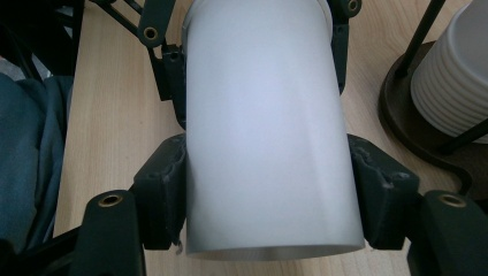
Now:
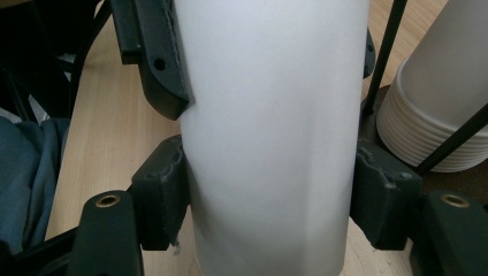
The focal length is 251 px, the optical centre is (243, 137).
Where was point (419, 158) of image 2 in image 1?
[461, 128]
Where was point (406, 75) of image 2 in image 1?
[464, 28]
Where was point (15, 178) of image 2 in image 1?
[21, 139]
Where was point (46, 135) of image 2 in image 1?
[49, 93]
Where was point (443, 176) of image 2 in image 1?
[484, 148]
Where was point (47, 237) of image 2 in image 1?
[60, 198]
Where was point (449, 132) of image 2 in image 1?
out of view
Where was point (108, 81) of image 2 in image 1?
[111, 35]
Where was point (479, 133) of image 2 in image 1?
out of view
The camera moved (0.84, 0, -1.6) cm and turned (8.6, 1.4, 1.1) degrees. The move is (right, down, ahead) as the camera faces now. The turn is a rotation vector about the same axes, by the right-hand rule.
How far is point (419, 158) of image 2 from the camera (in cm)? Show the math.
In image 1: (461, 128)
Lens distortion: small
With the camera's turn undone = (461, 128) rotated by (-8.6, -1.4, -1.1) degrees = (452, 162)
Parallax in x = 452 - 419 = 33 px
Pixels from centre = 452 - 243 = 209 px
Depth = (focal length × move right - pixels from centre × move ahead) / parallax = (251 × 0.84 - 209 × (-1.6)) / 33 = (210.84 - (-334.4)) / 33 = 545.24 / 33 = 16.5 cm
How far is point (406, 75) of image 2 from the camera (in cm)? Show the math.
In image 1: (464, 28)
Lens distortion: small
With the camera's turn undone = (464, 28) rotated by (-8.6, -1.4, -1.1) degrees = (441, 68)
Parallax in x = 441 - 406 = 35 px
Pixels from centre = 441 - 243 = 198 px
Depth = (focal length × move right - pixels from centre × move ahead) / parallax = (251 × 0.84 - 198 × (-1.6)) / 35 = (210.84 - (-316.8)) / 35 = 527.64 / 35 = 15.1 cm
